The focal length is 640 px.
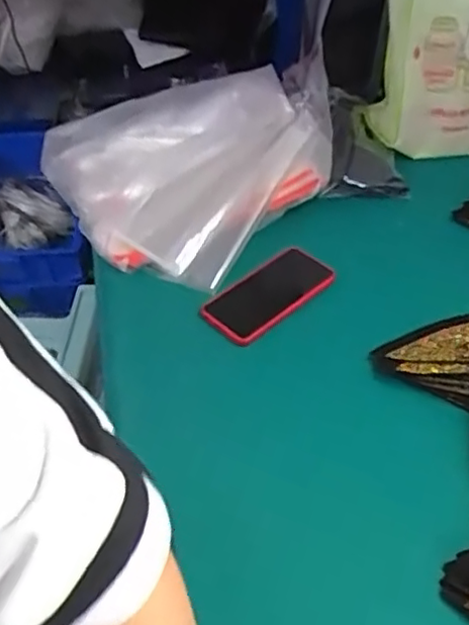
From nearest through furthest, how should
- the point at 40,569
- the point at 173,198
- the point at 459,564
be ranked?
the point at 40,569
the point at 459,564
the point at 173,198

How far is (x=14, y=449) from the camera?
0.23m

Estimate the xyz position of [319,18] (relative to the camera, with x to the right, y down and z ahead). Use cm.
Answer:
(27.5, -94.2, 209.3)

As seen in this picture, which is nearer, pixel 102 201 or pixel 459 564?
pixel 459 564

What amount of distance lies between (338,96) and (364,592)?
0.76m

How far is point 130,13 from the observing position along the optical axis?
2121 mm

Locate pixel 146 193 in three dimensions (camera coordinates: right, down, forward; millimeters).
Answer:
(-122, -164, 899)

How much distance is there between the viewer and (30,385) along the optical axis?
0.24m

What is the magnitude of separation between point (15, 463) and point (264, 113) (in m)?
0.83

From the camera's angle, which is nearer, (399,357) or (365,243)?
(399,357)

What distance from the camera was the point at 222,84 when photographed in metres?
1.01

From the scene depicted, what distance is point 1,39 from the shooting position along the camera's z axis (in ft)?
6.98

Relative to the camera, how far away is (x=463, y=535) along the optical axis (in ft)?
1.86

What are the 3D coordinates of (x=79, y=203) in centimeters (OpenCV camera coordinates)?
(-21.7, -15.2, 91.0)

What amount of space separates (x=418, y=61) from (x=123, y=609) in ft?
2.92

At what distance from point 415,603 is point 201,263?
472 millimetres

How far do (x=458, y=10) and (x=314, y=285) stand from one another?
492 mm

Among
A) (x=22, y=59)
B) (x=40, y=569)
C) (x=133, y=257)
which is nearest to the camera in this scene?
(x=40, y=569)

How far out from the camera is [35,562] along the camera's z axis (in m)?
0.23

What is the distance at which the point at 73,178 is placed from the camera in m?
0.92

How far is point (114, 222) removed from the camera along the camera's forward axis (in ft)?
2.89

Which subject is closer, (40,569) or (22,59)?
(40,569)

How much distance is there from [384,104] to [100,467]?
0.92 metres
